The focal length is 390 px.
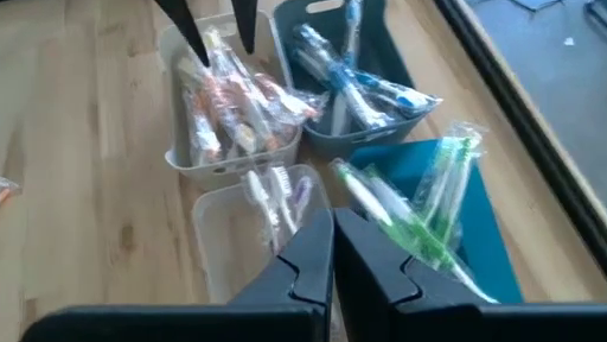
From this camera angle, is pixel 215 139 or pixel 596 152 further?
pixel 596 152

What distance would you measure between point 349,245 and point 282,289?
25 mm

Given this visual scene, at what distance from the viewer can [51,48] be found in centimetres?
54.3

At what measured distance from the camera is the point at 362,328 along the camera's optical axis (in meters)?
0.077

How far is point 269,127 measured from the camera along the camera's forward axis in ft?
1.243

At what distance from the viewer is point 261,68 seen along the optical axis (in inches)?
19.18

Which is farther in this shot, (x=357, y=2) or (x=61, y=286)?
(x=357, y=2)

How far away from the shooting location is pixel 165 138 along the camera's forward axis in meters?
0.474

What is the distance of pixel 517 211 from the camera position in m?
0.421

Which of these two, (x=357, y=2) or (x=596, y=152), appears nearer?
(x=357, y=2)

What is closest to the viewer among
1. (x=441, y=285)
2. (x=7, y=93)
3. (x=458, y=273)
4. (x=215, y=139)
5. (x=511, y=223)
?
(x=441, y=285)

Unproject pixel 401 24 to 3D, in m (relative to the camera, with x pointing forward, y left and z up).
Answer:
(0.540, -0.140, 0.210)

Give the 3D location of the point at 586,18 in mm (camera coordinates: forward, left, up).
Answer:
(1621, -1219, 658)

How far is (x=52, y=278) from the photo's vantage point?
40.6cm

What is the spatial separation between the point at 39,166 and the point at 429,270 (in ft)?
1.718

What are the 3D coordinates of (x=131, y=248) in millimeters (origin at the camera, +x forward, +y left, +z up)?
(417, 187, -84)

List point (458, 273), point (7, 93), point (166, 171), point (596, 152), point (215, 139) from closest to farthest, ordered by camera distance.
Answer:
1. point (458, 273)
2. point (215, 139)
3. point (166, 171)
4. point (7, 93)
5. point (596, 152)

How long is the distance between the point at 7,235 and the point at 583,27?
80.28 inches

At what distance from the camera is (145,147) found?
470mm

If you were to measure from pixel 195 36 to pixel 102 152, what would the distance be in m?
0.253

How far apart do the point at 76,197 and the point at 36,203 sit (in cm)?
4.8

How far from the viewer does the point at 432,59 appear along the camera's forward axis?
511mm

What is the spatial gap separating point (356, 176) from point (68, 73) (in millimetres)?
433
